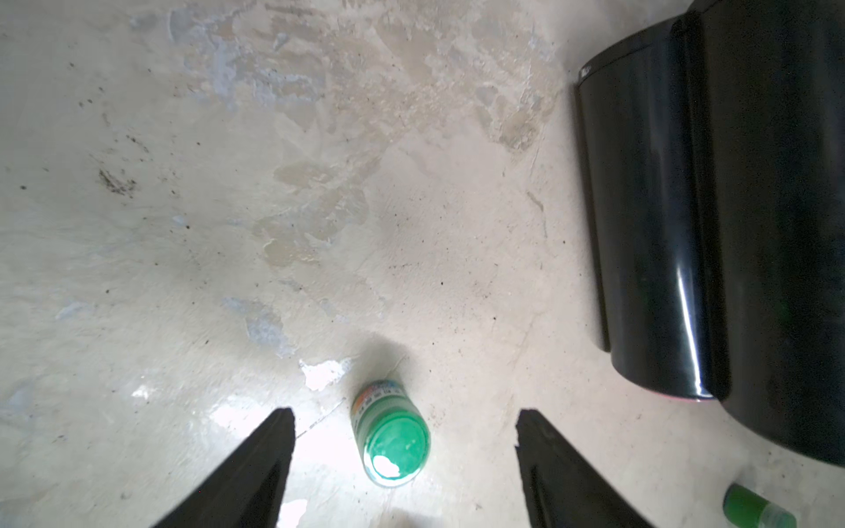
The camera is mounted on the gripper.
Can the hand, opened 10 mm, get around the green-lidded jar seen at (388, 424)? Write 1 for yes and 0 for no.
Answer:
0
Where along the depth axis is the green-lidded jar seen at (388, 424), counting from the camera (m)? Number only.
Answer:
0.132
